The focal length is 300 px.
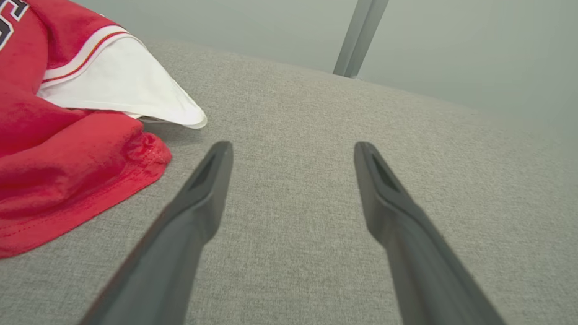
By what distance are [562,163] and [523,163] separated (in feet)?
0.30

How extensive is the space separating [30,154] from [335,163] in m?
0.22

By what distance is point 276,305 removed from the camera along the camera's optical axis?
0.594ft

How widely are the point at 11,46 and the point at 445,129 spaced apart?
1.478ft

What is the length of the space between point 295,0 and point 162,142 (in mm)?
553

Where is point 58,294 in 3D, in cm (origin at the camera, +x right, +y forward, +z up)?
(-12.0, 15.7, -6.9)

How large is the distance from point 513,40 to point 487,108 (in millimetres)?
194

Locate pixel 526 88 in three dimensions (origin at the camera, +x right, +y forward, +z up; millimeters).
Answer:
(652, 804, 202)

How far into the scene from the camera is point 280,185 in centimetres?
24.1

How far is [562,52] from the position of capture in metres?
0.73

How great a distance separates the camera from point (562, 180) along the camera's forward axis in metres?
0.36

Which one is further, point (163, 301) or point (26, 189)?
point (26, 189)

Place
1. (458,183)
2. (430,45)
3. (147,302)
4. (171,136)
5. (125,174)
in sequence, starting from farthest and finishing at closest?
(430,45)
(458,183)
(171,136)
(125,174)
(147,302)

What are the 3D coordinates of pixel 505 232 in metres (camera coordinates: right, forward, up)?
(0.187, 0.264, -0.060)

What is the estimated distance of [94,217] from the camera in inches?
7.39

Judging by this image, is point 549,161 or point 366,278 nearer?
point 366,278

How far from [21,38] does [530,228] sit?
46.5 centimetres

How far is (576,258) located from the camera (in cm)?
26.5

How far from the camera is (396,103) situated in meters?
0.42

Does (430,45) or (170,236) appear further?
(430,45)

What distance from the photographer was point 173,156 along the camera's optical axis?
0.24 meters

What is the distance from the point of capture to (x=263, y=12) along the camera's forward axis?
2.164 ft

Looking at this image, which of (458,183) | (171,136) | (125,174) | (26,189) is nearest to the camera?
(26,189)
